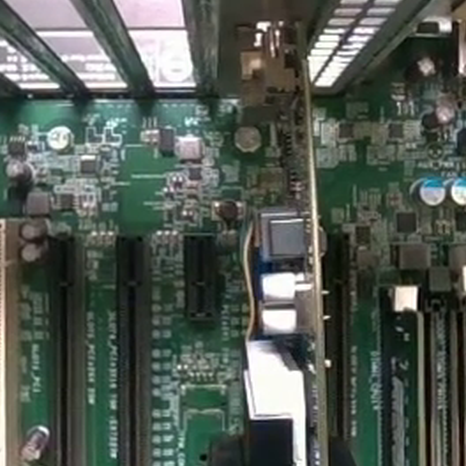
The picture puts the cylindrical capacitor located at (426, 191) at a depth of 21 centimetres.
